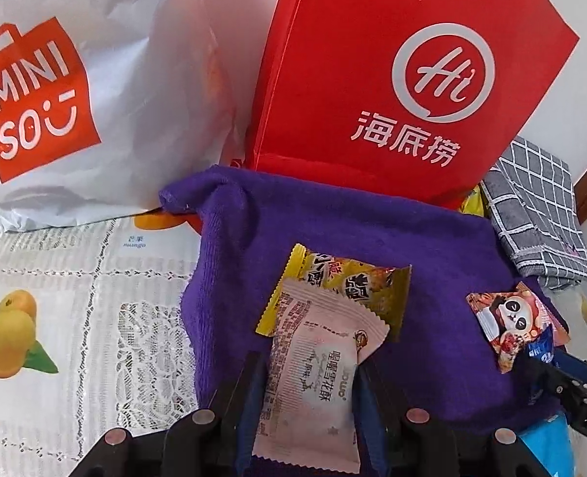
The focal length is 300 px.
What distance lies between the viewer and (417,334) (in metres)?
0.20

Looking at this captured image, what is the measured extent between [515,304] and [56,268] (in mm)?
372

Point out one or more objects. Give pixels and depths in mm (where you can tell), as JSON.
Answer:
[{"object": "white Miniso bag", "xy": [62, 92]}, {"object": "fruit-print tablecloth", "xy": [47, 335]}, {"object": "pale pink snack packet", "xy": [314, 379], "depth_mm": 100}, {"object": "pink panda-print snack", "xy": [514, 321], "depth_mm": 197}, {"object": "purple towel", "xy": [421, 257], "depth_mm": 257}, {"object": "yellow snack", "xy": [363, 282], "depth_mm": 154}]

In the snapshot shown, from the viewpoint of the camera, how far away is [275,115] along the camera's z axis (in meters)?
0.20

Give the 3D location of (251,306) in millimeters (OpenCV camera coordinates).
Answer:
(-26, 42, 181)

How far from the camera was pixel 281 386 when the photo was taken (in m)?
0.10

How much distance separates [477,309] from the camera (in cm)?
22.7

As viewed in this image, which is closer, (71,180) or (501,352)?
(71,180)

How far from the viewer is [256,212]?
22.3cm

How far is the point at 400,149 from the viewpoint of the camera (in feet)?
0.74

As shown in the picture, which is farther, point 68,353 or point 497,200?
point 497,200

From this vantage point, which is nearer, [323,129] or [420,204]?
[323,129]

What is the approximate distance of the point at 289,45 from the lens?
155 mm

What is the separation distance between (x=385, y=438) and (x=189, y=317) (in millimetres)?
124

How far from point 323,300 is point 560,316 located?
0.29 metres

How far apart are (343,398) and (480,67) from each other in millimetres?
231

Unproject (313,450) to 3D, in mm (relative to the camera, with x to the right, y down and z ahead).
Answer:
(7, 76, 88)

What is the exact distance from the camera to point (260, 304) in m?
0.18
